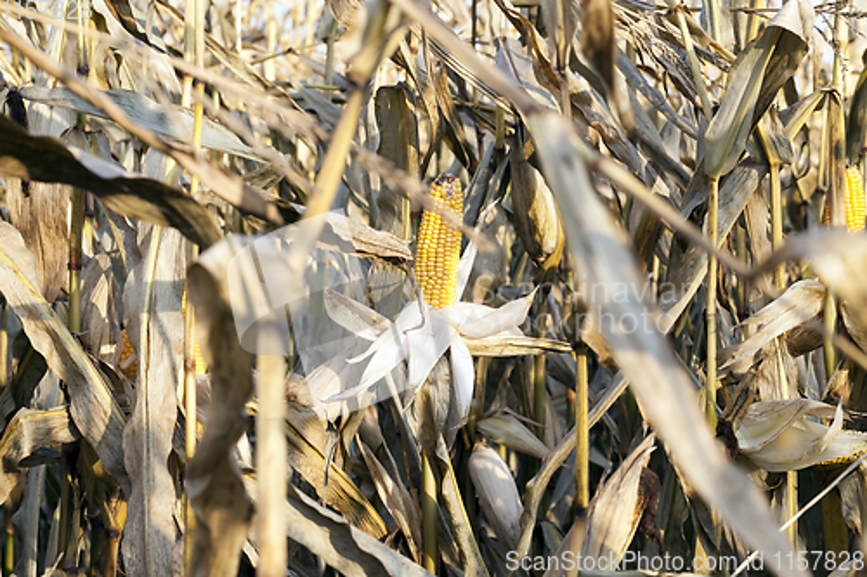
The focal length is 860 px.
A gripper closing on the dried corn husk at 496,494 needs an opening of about 54 millimetres.
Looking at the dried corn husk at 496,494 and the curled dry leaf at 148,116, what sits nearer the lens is the curled dry leaf.
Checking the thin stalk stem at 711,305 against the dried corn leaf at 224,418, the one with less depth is the dried corn leaf.
